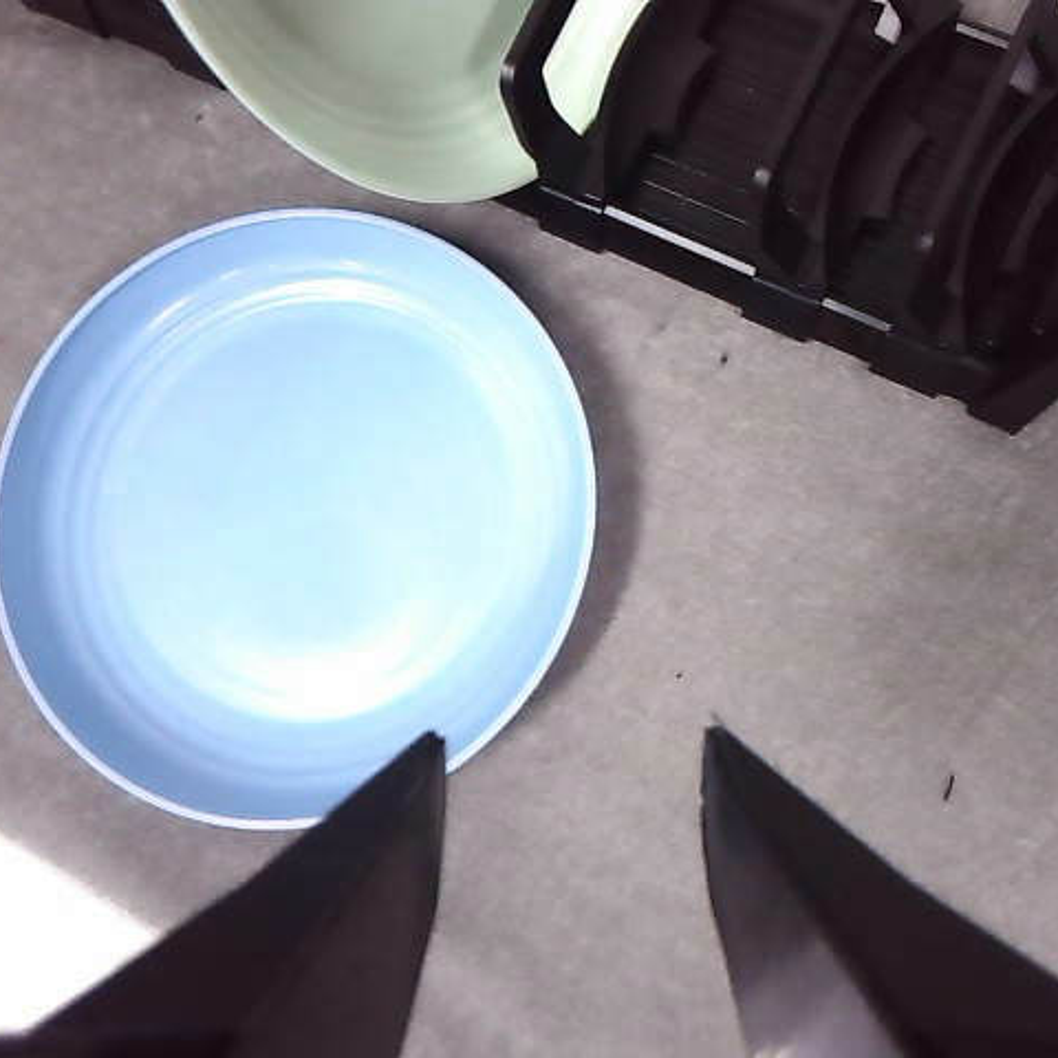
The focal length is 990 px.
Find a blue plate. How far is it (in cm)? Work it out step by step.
Location: (287, 508)
Edges: (0, 621), (580, 405)
Apparent size = √((580 - 0)² + (621 - 405)²) = 619 px
Actual size ≈ 19.9 cm
Depth = focal length · actual size / apparent size = 990 · 19.9 / 619 = 31.8 cm
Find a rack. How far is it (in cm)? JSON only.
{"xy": [884, 199], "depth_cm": 32.3}
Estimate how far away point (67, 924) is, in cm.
33.1
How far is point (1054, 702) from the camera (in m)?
0.31
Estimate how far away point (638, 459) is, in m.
0.33
